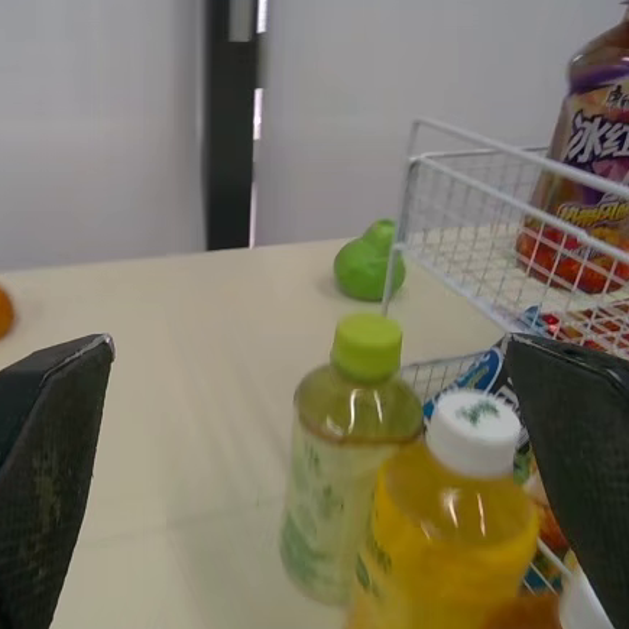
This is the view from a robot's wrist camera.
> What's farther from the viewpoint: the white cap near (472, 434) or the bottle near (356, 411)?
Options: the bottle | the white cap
the bottle
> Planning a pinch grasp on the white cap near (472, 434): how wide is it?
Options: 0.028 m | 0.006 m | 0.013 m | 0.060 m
0.028 m
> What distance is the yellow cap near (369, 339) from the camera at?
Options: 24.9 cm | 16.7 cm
24.9 cm
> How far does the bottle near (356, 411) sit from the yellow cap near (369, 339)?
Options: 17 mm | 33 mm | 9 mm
33 mm
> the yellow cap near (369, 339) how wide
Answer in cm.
3.0 cm.
